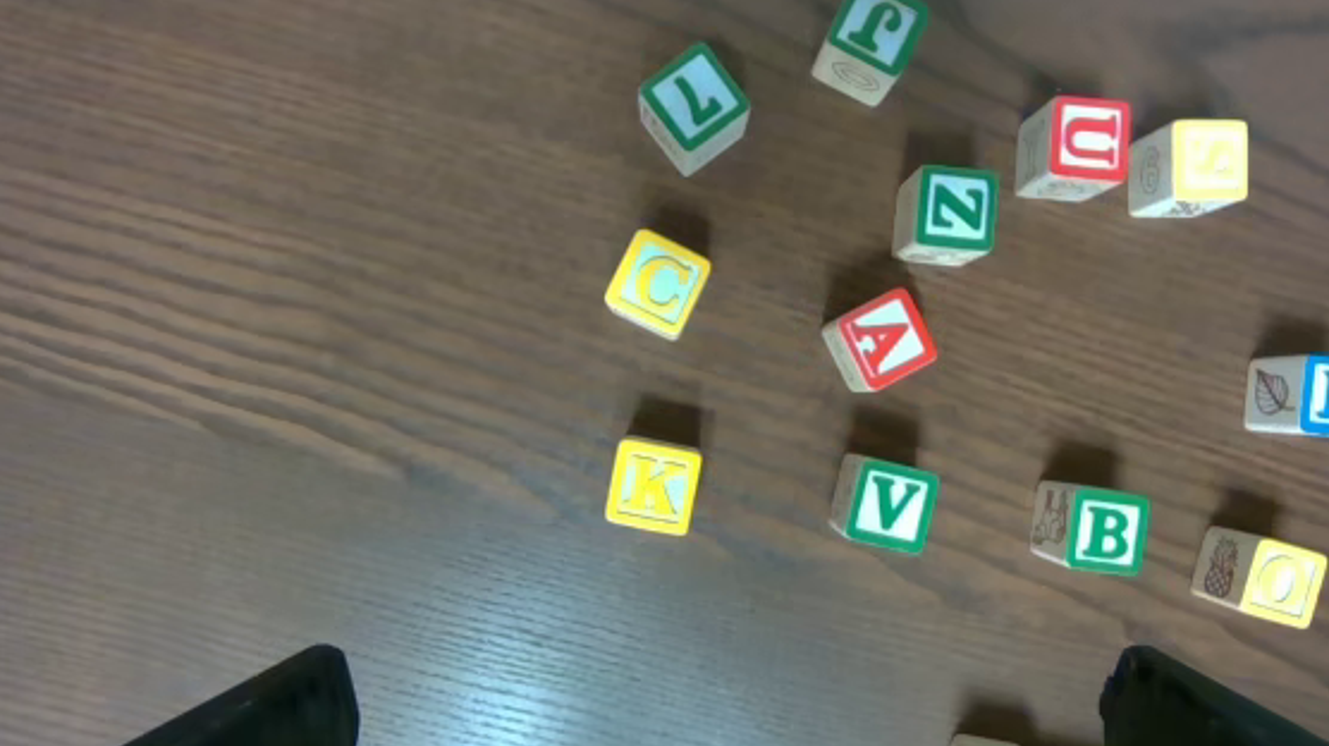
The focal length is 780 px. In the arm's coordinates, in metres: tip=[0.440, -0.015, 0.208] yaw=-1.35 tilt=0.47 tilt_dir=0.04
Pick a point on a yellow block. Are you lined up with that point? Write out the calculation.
Yellow block: at (1287, 570)
Going straight down, the gripper lands at: (672, 518)
Error right in the picture ~ 0.235 m
Error up in the picture ~ -0.021 m
Picture right, in the arm's axes = (cos(yaw), sin(yaw)) = (cos(-1.35), sin(-1.35)) = (0.219, -0.976)
Picture up, in the arm's axes = (-sin(yaw), cos(yaw)) = (0.976, 0.219)
Move = error right * picture right + error up * picture up = 0.235 * (0.219, -0.976) + (-0.021) * (0.976, 0.219) = (0.031, -0.234) m
Target = tip + move = (0.440, -0.015) + (0.031, -0.234) = (0.471, -0.249) m
Length of the move = sqrt(0.031**2 + (-0.234)**2) = 0.236 m
Lined up (within 0.02 m)? 0.236 >= 0.02, so no
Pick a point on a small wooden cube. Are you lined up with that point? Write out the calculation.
Small wooden cube: at (694, 104)
Going straight down, the gripper lands at: (672, 518)
Error right in the picture ~ 0.005 m
Error up in the picture ~ 0.147 m
Picture right, in the arm's axes = (cos(yaw), sin(yaw)) = (cos(-1.35), sin(-1.35)) = (0.219, -0.976)
Picture up, in the arm's axes = (-sin(yaw), cos(yaw)) = (0.976, 0.219)
Move = error right * picture right + error up * picture up = 0.005 * (0.219, -0.976) + 0.147 * (0.976, 0.219) = (0.145, 0.027) m
Target = tip + move = (0.440, -0.015) + (0.145, 0.027) = (0.585, 0.012) m
Length of the move = sqrt(0.145**2 + 0.027**2) = 0.147 m
Lined up (within 0.02 m)? 0.147 >= 0.02, so no
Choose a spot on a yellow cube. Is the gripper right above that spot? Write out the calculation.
Yellow cube: at (660, 273)
Going straight down, the gripper lands at: (672, 518)
Error right in the picture ~ -0.005 m
Error up in the picture ~ 0.087 m
Picture right, in the arm's axes = (cos(yaw), sin(yaw)) = (cos(-1.35), sin(-1.35)) = (0.219, -0.976)
Picture up, in the arm's axes = (-sin(yaw), cos(yaw)) = (0.976, 0.219)
Move = error right * picture right + error up * picture up = -0.005 * (0.219, -0.976) + 0.087 * (0.976, 0.219) = (0.084, 0.024) m
Target = tip + move = (0.440, -0.015) + (0.084, 0.024) = (0.524, 0.009) m
Length of the move = sqrt(0.084**2 + 0.024**2) = 0.087 m
Lined up (within 0.02 m)? 0.087 >= 0.02, so no
